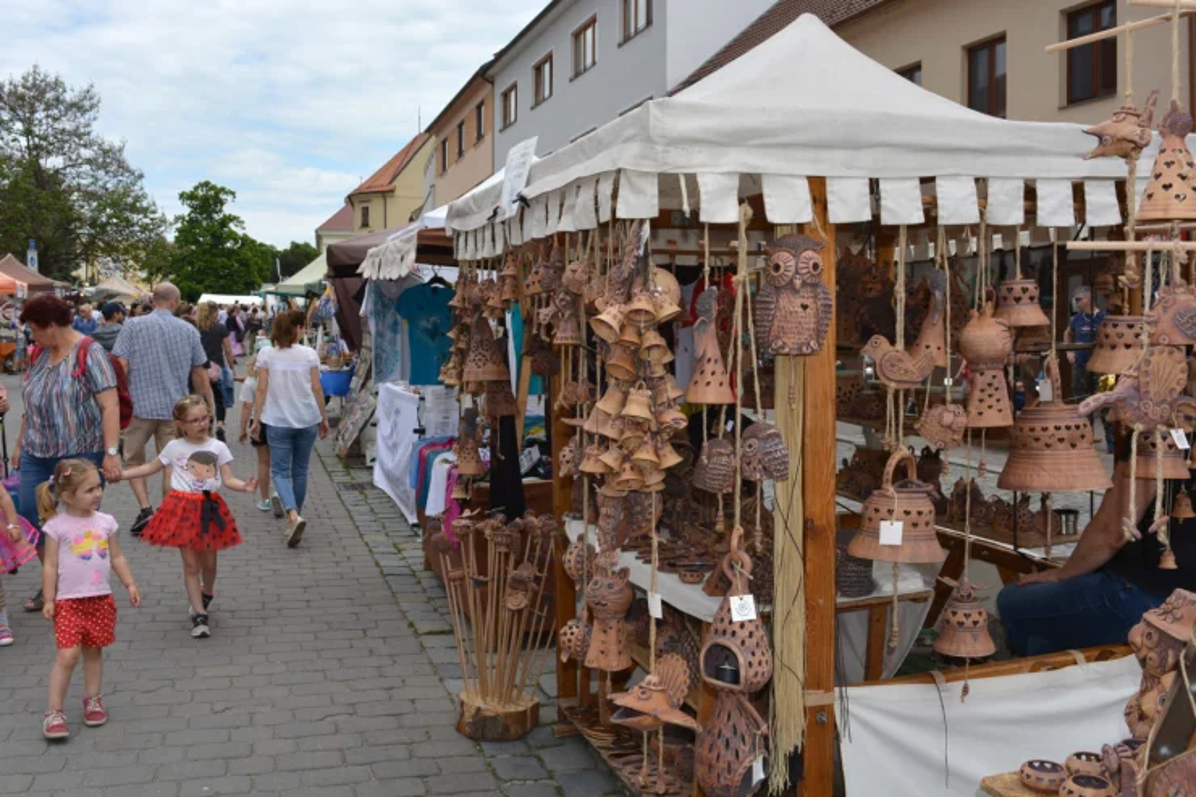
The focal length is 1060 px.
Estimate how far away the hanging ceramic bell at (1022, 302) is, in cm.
354.5
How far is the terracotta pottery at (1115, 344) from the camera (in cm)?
315.4
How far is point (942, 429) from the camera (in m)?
3.389
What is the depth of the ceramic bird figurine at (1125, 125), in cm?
287.7
